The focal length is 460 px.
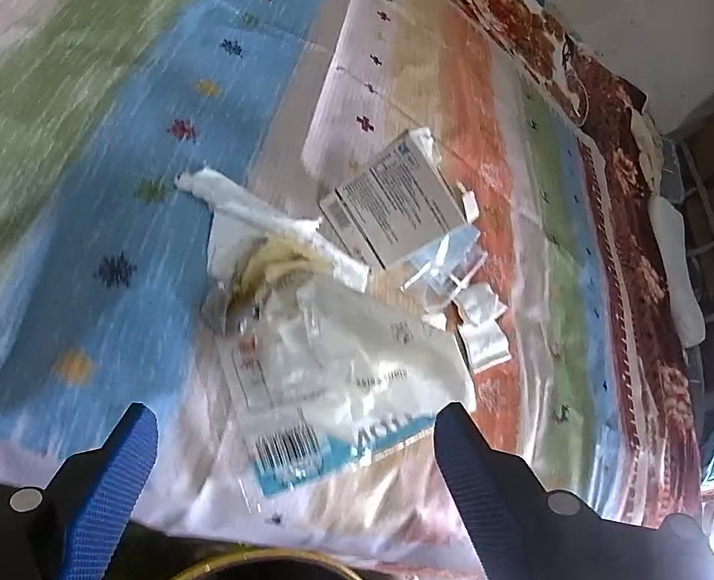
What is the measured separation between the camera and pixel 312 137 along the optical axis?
37.0 cm

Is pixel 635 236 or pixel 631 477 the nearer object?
pixel 631 477

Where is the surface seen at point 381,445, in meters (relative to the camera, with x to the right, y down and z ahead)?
(0.018, 0.107, 0.303)

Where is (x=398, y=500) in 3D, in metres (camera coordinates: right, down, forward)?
(0.034, 0.155, 0.312)

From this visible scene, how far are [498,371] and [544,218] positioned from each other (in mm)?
297

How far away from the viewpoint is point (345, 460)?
10.87 inches

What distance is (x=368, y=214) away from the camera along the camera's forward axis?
12.87 inches

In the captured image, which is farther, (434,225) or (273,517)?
(434,225)

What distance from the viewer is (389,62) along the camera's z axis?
19.43 inches

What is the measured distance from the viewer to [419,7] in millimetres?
624

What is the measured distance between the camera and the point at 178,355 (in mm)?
241

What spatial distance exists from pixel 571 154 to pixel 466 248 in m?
0.59

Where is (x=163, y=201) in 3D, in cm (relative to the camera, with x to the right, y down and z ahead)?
(-12.0, -5.6, 26.5)

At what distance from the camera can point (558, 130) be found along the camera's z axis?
2.717 ft

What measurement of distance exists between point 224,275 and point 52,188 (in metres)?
0.12

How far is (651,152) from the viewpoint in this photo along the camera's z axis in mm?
1096

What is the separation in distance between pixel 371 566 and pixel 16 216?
39.9cm

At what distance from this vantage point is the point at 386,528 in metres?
0.31

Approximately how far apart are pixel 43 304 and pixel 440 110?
48.1cm

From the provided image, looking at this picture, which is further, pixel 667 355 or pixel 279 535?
pixel 667 355

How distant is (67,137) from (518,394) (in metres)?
0.46

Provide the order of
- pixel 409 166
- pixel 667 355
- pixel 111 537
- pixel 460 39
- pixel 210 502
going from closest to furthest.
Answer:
pixel 111 537, pixel 210 502, pixel 409 166, pixel 460 39, pixel 667 355

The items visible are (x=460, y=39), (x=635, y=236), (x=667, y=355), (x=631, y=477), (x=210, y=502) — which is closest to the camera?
(x=210, y=502)
